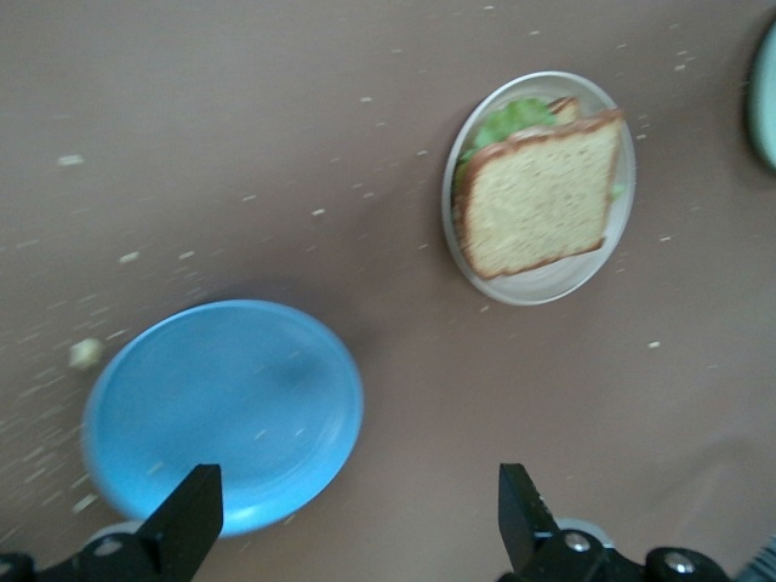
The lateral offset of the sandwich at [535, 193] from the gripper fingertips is 12.1 centimetres to the right.
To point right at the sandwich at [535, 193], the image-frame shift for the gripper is up.
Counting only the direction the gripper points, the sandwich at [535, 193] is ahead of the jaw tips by 21.2 centimetres.
